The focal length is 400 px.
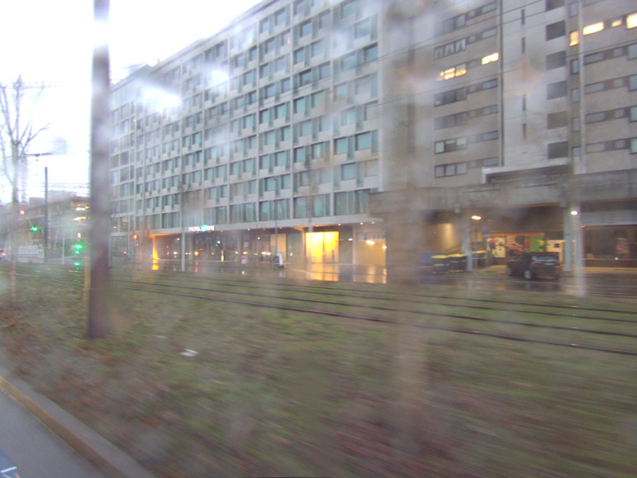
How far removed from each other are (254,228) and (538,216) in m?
30.4

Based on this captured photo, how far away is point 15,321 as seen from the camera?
6973 mm

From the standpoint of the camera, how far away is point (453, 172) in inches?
1845

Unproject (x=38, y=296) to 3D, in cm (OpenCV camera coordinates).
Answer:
(-857, 173, 1161)

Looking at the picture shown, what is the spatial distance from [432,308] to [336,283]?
8469 mm

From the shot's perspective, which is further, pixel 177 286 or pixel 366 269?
pixel 366 269

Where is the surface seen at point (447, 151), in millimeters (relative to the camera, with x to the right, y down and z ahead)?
(14896, -9839, 47184)

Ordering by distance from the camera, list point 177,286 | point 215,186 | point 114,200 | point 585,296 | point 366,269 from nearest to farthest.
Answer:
point 585,296
point 177,286
point 114,200
point 366,269
point 215,186

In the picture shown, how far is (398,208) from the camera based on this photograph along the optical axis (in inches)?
1358

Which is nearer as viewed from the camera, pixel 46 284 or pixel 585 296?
pixel 585 296

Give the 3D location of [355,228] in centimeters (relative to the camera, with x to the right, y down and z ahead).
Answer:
(391, -114, 4319)

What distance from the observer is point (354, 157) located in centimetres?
4089

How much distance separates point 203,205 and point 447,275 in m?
38.4

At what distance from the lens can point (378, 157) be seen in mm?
39022

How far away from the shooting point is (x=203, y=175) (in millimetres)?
56562

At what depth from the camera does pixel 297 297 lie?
37.2ft

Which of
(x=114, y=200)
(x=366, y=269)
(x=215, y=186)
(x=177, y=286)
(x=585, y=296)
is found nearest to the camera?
(x=585, y=296)

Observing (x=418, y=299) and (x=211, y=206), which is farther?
(x=211, y=206)

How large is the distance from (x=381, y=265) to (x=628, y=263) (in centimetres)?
2236

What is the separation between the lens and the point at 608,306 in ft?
32.6

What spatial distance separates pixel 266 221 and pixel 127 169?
137 ft

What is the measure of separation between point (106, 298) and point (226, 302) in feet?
12.3

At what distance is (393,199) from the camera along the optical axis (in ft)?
114
